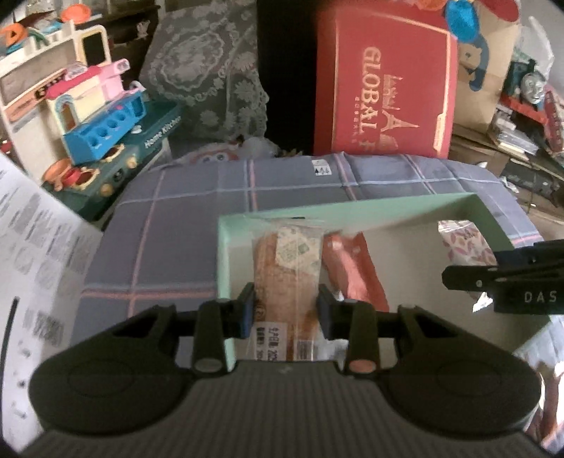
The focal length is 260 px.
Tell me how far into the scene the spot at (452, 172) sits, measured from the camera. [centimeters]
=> 46.1 cm
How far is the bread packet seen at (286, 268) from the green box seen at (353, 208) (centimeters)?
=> 19.0 cm
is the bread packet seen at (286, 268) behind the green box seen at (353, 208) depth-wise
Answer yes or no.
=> no
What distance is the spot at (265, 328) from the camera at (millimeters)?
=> 128 mm
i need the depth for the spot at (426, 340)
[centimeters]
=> 6.4 cm
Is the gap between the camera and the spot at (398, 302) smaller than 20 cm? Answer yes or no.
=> no
